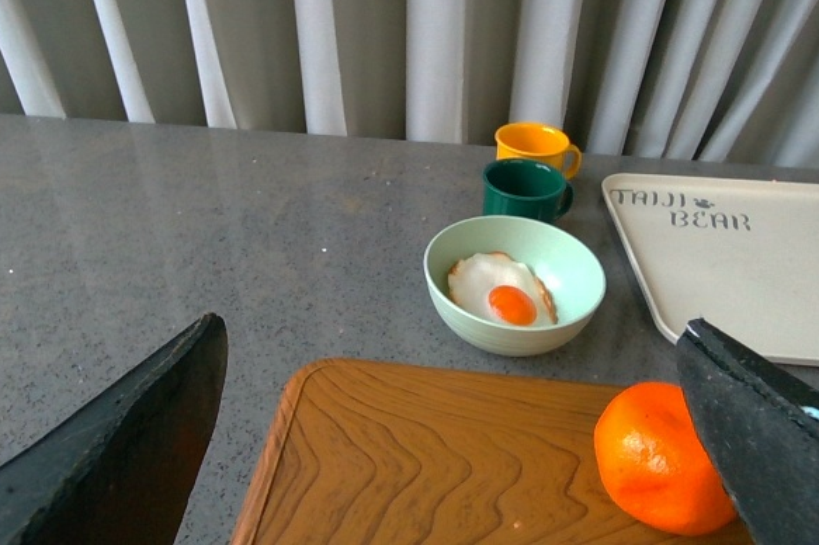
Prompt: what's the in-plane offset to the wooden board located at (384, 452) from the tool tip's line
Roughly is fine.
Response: Left 2 centimetres / down 21 centimetres

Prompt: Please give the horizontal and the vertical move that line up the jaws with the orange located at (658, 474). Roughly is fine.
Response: Right 11 centimetres / down 17 centimetres

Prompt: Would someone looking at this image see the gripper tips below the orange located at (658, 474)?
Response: No

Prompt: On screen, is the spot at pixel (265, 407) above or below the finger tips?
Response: Below

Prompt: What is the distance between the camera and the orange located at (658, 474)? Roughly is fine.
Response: About 26 centimetres

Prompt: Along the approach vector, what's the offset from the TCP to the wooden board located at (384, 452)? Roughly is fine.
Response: About 13 centimetres

